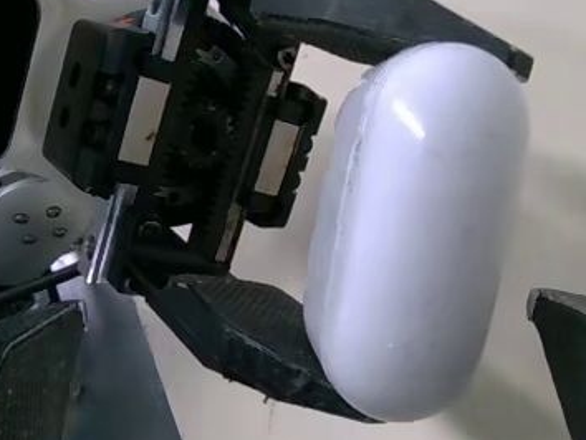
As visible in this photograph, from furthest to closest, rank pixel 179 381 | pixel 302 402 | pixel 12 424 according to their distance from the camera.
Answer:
1. pixel 179 381
2. pixel 302 402
3. pixel 12 424

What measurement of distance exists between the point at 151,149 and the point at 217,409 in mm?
139

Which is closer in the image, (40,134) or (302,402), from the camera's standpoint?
(302,402)

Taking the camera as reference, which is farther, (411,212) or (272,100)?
(272,100)

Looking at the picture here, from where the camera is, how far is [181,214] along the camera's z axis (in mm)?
153

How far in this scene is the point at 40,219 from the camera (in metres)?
0.25

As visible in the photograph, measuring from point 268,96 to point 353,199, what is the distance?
7.9cm

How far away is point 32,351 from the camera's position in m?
0.08

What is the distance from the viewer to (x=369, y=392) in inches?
3.26

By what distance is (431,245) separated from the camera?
0.08 m

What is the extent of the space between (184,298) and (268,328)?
0.02 metres

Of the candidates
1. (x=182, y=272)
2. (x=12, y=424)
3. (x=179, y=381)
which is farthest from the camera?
(x=179, y=381)

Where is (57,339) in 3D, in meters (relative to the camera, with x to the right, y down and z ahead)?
(-0.033, 0.017, 0.088)

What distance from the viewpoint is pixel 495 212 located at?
0.08 metres

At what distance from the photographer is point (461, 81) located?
7.9cm

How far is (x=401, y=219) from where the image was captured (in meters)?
0.08

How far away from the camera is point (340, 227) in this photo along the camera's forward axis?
0.09 meters

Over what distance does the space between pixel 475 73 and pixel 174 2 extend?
0.259 ft

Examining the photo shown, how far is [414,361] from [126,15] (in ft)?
0.44

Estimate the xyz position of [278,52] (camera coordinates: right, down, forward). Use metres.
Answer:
(-0.003, -0.039, 0.153)

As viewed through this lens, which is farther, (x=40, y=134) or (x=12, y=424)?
(x=40, y=134)

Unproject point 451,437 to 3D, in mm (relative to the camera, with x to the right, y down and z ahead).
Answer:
(44, 61, 180)
